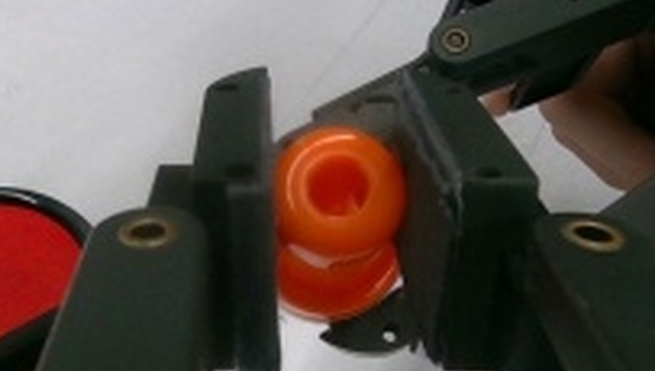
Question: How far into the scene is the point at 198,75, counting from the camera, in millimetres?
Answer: 276 millimetres

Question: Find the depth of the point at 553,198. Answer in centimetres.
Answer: 28.6 centimetres

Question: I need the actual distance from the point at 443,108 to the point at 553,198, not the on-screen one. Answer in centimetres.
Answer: 20.1 centimetres

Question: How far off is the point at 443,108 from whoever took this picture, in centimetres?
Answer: 10.0 centimetres

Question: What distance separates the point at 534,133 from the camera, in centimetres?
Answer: 31.0 centimetres

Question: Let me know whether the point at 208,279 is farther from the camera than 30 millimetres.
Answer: Yes

